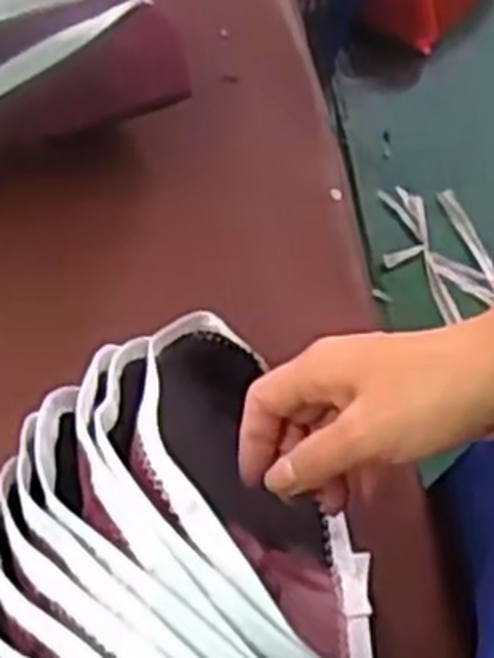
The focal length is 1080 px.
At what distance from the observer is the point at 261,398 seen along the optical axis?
0.537m

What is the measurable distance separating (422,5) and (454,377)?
4.677ft

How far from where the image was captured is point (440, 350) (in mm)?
492

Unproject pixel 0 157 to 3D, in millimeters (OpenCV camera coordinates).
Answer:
(-152, -106, 648)

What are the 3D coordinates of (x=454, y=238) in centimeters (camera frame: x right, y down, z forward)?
(30.9, -13.8, 163.9)

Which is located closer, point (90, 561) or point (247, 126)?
point (90, 561)

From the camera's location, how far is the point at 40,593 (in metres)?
0.464

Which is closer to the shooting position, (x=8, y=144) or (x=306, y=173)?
(x=8, y=144)

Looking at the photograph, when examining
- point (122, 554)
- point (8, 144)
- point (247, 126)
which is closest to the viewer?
point (122, 554)

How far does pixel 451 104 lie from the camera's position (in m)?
1.777

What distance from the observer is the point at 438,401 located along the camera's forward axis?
18.78 inches

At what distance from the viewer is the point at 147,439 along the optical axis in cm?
49.2

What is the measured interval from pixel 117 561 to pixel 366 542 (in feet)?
0.674

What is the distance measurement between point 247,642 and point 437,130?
1.411 metres

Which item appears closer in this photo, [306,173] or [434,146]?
[306,173]

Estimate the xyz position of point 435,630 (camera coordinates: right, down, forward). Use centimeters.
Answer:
(9.6, 15.4, 59.0)

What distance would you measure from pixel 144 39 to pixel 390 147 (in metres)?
1.083

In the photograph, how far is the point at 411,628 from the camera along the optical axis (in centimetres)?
59.0

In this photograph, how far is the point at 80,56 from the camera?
2.077 ft

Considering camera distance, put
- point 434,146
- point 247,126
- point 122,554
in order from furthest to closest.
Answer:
point 434,146 → point 247,126 → point 122,554

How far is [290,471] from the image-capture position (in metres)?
0.523

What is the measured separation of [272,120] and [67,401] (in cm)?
28.6

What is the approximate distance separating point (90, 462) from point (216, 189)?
0.309 m
